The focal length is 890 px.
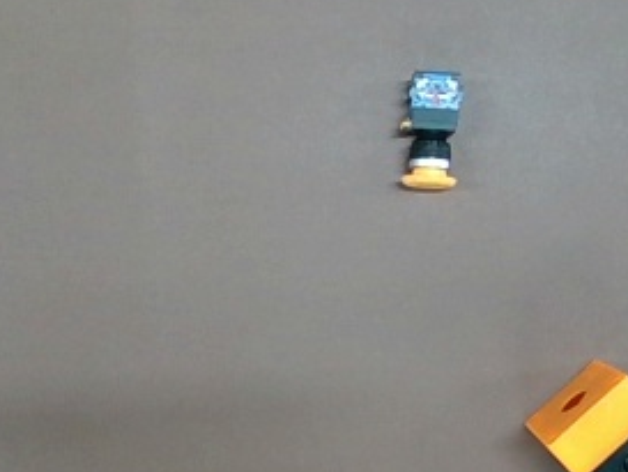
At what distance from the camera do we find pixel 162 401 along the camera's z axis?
660 millimetres

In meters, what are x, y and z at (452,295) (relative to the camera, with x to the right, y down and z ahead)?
(0.101, 0.045, 0.653)

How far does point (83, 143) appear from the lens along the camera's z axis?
2.160 ft

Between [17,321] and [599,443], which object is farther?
[17,321]

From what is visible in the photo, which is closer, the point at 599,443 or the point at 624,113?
the point at 599,443

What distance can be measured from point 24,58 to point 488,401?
0.422m

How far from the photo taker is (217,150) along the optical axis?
65.6 centimetres

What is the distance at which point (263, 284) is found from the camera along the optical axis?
2.155ft

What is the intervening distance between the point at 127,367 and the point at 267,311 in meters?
0.113

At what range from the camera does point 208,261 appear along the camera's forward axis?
0.657 m

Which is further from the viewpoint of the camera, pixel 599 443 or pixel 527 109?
pixel 527 109

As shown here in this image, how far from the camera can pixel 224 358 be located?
658 millimetres

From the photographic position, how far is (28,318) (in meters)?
0.661

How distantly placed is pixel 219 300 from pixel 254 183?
8.9 cm

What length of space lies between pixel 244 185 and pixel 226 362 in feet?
0.430

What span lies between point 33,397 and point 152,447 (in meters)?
0.098

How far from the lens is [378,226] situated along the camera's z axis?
654mm

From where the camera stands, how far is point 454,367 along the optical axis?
654mm

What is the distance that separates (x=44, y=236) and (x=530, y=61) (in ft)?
1.225

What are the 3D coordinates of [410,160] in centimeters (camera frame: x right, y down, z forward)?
(6.7, -5.2, 63.3)

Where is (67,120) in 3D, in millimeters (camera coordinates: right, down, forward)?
(-179, -82, 658)
